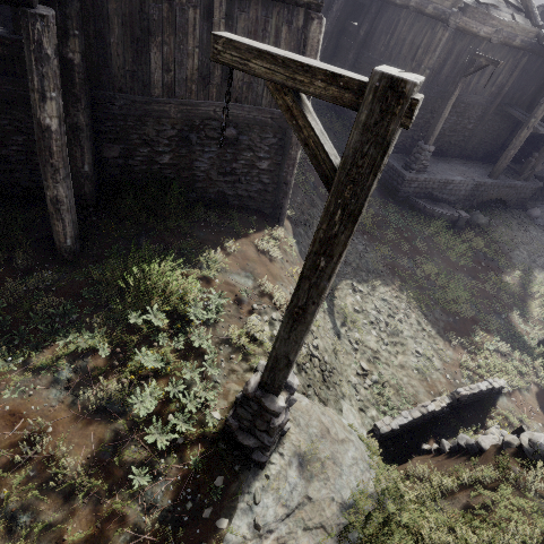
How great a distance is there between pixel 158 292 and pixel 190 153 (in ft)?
12.8

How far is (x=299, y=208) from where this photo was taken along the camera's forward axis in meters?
11.9

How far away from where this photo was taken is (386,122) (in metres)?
2.34

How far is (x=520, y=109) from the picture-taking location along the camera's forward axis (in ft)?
56.7

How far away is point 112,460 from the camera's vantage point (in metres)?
4.52

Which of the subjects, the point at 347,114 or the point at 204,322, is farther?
the point at 347,114

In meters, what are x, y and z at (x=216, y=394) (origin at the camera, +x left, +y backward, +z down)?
(0.85, -5.55, 1.85)

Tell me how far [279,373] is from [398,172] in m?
13.7

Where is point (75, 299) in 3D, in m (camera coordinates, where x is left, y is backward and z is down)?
(3.42, -6.19, 0.46)

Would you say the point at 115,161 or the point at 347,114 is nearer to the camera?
the point at 115,161

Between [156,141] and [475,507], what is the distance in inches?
345

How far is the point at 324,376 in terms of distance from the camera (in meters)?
7.46

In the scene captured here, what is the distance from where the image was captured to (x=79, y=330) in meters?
5.73

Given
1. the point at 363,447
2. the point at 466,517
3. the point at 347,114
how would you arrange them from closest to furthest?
the point at 466,517
the point at 363,447
the point at 347,114

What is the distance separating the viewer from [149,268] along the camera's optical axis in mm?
6352

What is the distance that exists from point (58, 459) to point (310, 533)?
3.23 meters

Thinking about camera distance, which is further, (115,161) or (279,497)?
(115,161)

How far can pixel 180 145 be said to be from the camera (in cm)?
827

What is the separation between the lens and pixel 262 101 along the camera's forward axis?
8128 mm

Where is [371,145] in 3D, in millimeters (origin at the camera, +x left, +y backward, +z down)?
(-673, -2450, -864)

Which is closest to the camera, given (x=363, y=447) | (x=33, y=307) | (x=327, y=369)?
(x=33, y=307)

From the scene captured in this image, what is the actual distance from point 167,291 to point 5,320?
2489mm

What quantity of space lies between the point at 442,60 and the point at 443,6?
1887mm
